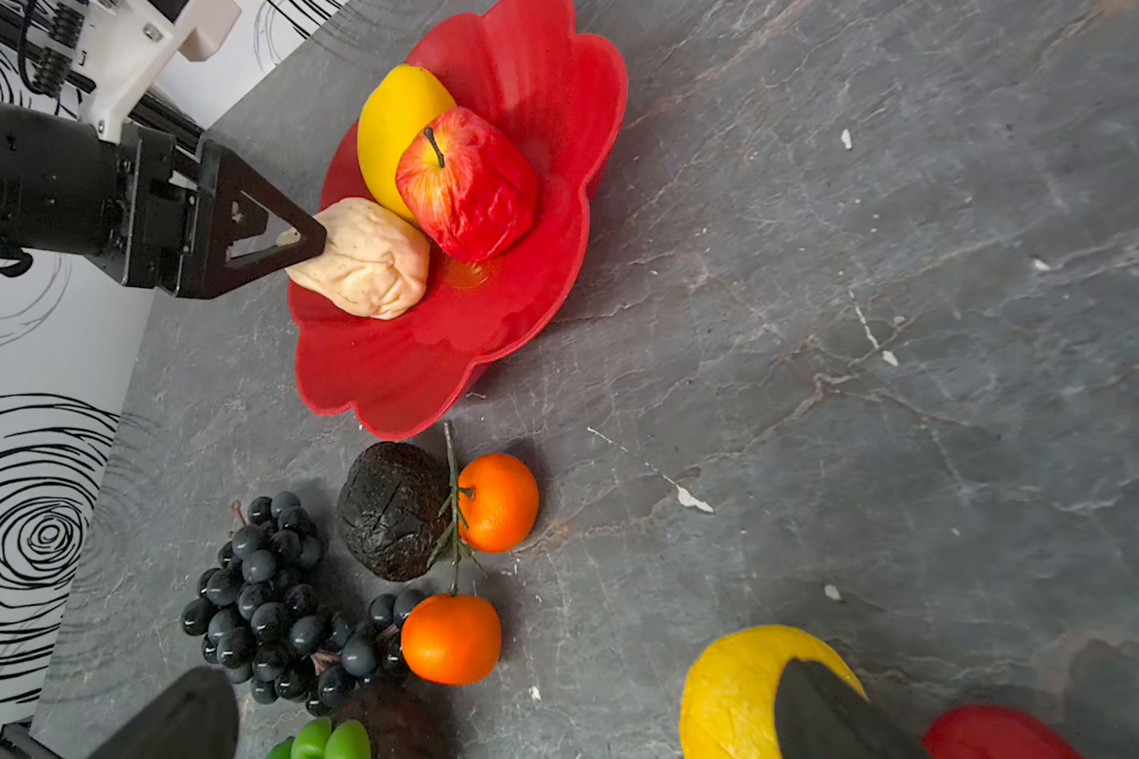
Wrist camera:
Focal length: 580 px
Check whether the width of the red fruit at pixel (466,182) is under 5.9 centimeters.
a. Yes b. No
b

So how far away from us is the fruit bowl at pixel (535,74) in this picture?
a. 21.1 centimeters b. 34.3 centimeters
b

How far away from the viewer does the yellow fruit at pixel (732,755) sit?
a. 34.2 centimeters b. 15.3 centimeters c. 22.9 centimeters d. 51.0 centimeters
b

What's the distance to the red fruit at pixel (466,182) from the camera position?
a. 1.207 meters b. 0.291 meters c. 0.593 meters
b

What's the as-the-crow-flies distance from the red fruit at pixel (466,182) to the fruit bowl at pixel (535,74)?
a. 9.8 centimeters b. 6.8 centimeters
a

